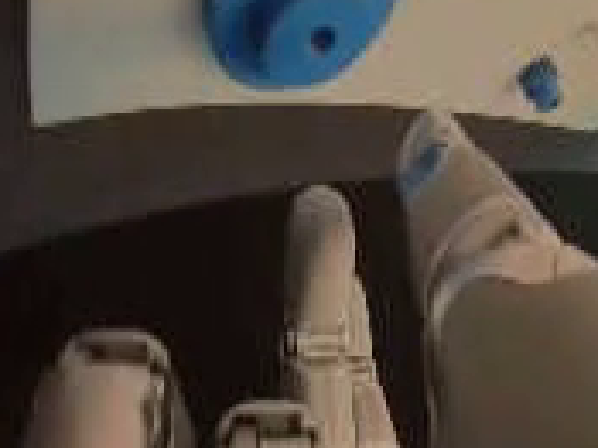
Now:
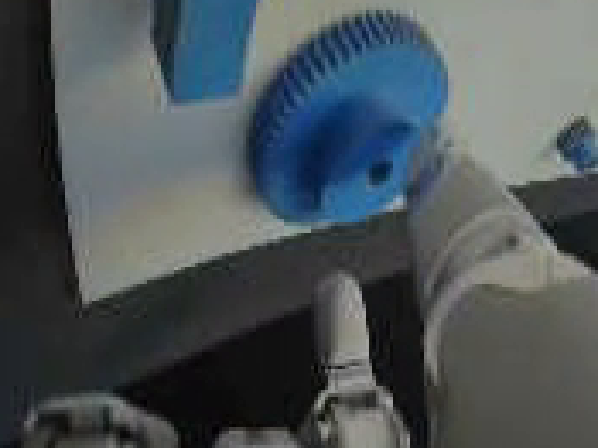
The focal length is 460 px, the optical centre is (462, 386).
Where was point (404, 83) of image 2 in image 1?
out of view
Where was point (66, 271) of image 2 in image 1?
[20, 88]
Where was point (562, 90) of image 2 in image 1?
[525, 21]
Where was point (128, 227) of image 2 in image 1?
[83, 57]
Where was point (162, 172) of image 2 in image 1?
[120, 5]
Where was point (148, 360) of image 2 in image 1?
[95, 209]
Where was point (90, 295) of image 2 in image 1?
[40, 119]
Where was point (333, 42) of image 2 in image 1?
out of view
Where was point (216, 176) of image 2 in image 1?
[171, 20]
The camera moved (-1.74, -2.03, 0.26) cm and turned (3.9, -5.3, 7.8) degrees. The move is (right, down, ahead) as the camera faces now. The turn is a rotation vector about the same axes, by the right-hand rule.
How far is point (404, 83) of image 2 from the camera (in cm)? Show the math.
Same point in image 1: out of view, so can't triangulate
Estimated depth ≈ 11.6 cm
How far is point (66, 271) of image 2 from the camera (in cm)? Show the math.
Same point in image 1: (20, 88)
Lens distortion: too large to triangulate
Estimated depth ≈ 10.5 cm
